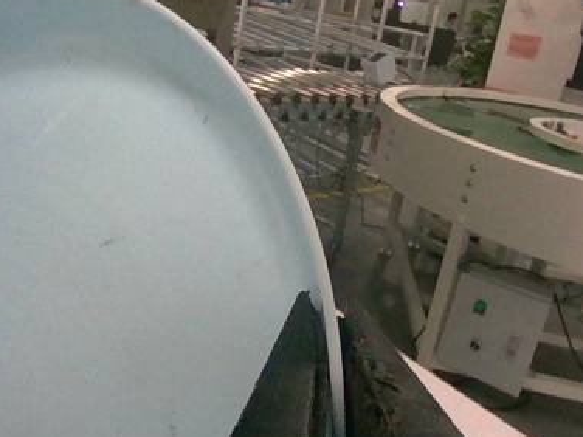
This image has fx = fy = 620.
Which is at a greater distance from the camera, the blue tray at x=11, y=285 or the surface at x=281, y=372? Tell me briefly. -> I'd go with the blue tray at x=11, y=285.
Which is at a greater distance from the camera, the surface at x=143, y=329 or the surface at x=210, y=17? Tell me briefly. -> I'd go with the surface at x=210, y=17.
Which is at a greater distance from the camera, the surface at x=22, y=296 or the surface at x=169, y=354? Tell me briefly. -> I'd go with the surface at x=22, y=296.
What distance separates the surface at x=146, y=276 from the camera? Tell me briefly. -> Its depth is about 4.7 inches.
